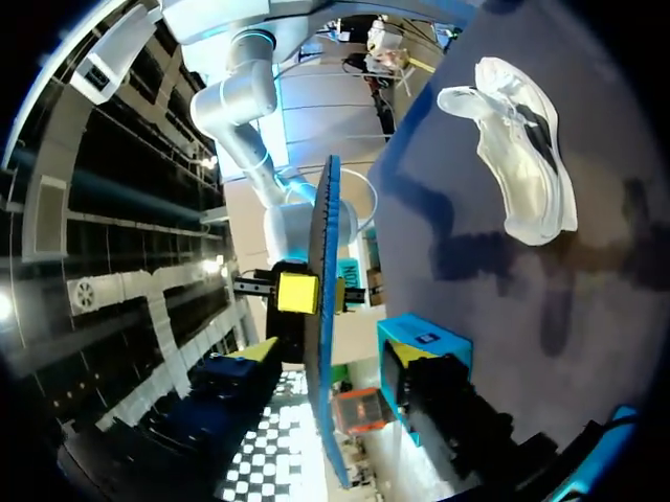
Length of the straight line joining the point at 347,167 and the point at 478,305 (m)? Leave out the unit.

2.06

Length of the straight line joining the point at 486,208 and the point at 405,437 (m)? Leave out the unit.

4.15

Length of the straight line joining the point at 488,261 and the point at 339,329 (m)? Leave out the unit.

2.43

What is the depth value of the point at 488,261 (m)? Leave out the unit.

0.36

Which one is closer up, the point at 486,208 or the point at 405,437?

point at 486,208

the depth at the point at 339,329 (m)? Leave out the unit.

2.61

From where the camera stands, is the point at 347,167 or the point at 478,305 closer?

point at 478,305

